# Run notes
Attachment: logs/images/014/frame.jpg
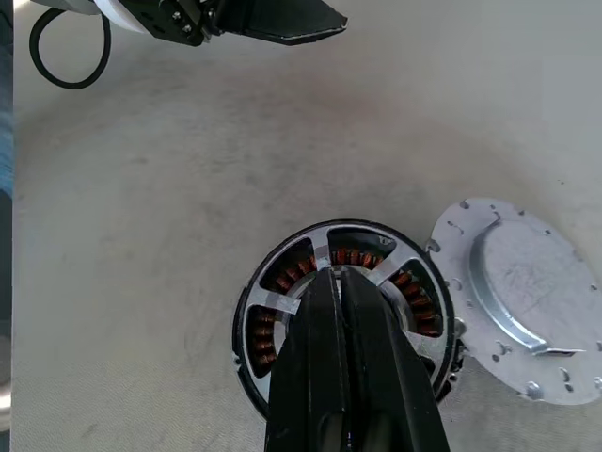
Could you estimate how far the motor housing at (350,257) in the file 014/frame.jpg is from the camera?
Roughly 12.8 cm.

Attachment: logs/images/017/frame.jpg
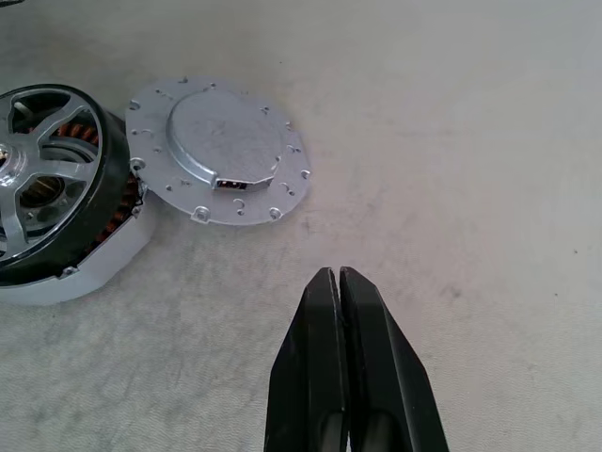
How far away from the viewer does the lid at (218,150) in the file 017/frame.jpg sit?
It's 17.7 cm away.

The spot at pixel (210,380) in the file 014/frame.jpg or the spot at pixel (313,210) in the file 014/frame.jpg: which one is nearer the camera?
The spot at pixel (210,380) in the file 014/frame.jpg is closer.

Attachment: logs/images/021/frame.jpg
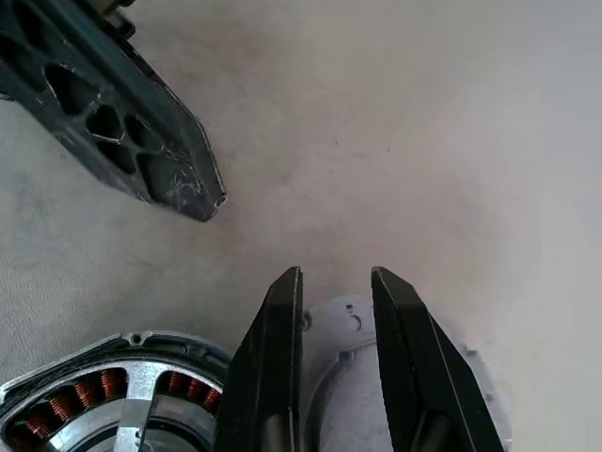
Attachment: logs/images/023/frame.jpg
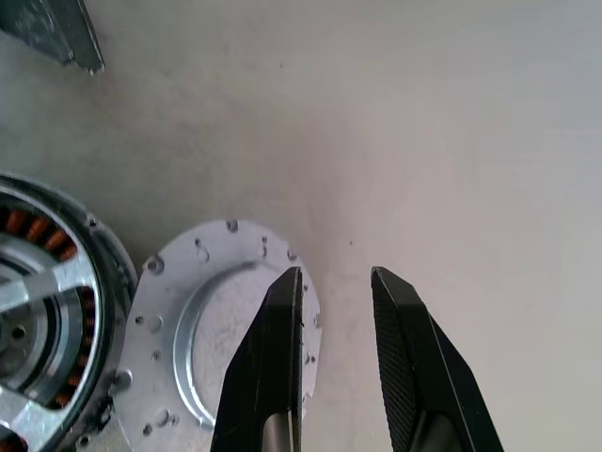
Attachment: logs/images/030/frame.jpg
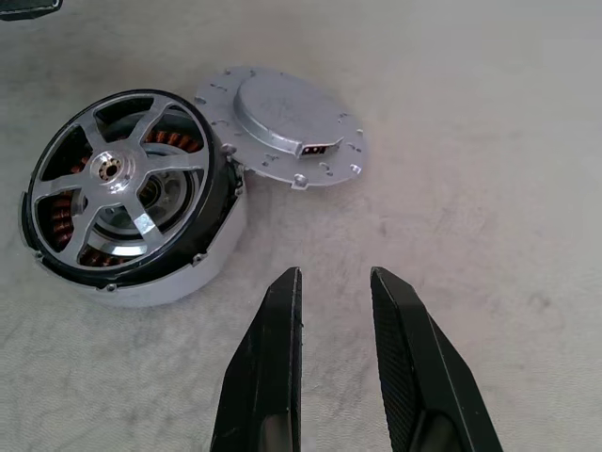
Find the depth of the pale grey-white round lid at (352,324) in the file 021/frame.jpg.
The depth is 10.7 cm.

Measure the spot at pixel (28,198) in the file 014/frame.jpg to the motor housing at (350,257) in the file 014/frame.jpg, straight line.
Roughly 22.4 cm in a straight line.

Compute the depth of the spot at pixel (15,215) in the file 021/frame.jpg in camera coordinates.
Roughly 12.9 cm from the viewpoint.

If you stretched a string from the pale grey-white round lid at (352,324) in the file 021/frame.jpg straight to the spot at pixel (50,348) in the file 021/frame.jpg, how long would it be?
Around 9.7 cm.

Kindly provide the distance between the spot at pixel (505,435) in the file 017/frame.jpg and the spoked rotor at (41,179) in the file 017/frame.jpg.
About 22.2 cm apart.

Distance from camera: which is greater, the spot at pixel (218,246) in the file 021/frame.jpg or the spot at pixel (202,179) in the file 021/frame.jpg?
The spot at pixel (218,246) in the file 021/frame.jpg is the more distant one.

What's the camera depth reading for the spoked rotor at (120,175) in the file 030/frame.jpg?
13.9 cm, roughly.

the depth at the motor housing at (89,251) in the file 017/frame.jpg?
Looks like 14.9 cm.

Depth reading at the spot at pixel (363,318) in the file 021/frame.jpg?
Maybe 10.9 cm.

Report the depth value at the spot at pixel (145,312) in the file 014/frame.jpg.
Maybe 18.8 cm.

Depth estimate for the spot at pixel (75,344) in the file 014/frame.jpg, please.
I'd estimate 18.2 cm.

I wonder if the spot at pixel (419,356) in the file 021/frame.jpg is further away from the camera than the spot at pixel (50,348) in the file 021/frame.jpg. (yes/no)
no

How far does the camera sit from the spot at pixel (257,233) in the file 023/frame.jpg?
It's roughly 15.3 cm from the lens.

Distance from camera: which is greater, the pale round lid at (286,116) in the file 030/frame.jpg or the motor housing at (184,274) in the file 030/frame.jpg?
The pale round lid.

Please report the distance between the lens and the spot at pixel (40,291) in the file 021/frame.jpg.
Approximately 12.4 cm.

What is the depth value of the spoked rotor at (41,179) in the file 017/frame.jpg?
The camera is 15.1 cm from the spoked rotor at (41,179) in the file 017/frame.jpg.

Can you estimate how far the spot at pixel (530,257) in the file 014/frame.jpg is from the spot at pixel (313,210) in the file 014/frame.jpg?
Around 10.7 cm, point to point.

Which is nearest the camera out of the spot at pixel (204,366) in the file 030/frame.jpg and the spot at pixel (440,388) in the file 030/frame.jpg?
It's the spot at pixel (440,388) in the file 030/frame.jpg.

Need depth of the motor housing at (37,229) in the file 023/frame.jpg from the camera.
Around 11.0 cm.

